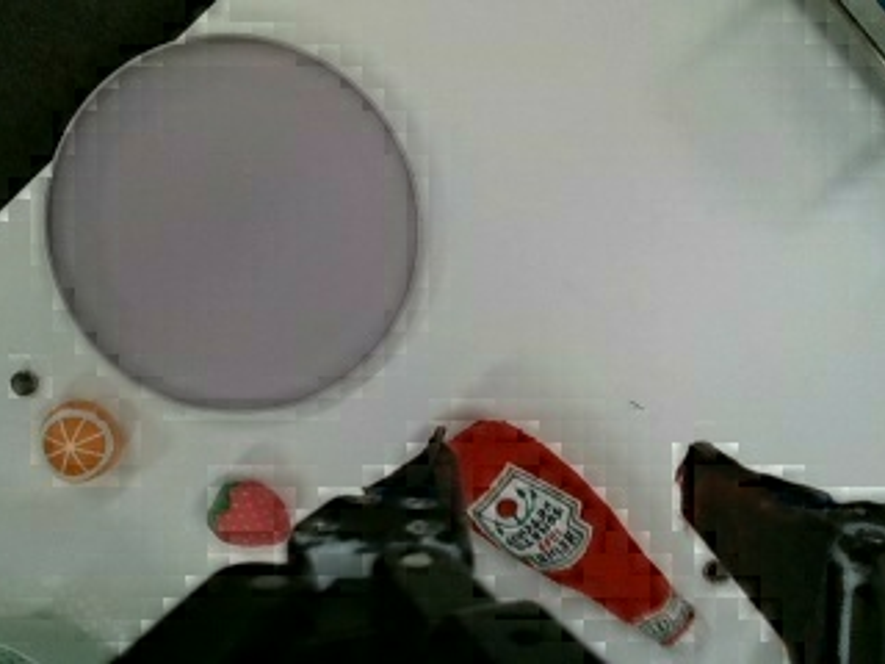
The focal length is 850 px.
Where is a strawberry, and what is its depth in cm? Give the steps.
Location: (247, 510)
Opposite edges: (208, 511), (289, 511)
Span in pixels = 289 - 208 = 81 px
True span ~ 5.4 cm
Distance = focal length * true span / span in pixels = 850 * 5.4 / 81 = 56.7 cm
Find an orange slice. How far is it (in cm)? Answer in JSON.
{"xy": [78, 441], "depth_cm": 57.0}
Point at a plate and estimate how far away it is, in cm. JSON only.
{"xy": [230, 219], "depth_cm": 53.8}
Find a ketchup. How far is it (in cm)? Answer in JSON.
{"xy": [562, 540], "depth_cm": 56.5}
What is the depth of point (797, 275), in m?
0.602
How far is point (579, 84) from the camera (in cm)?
59.4
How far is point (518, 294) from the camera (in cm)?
59.0
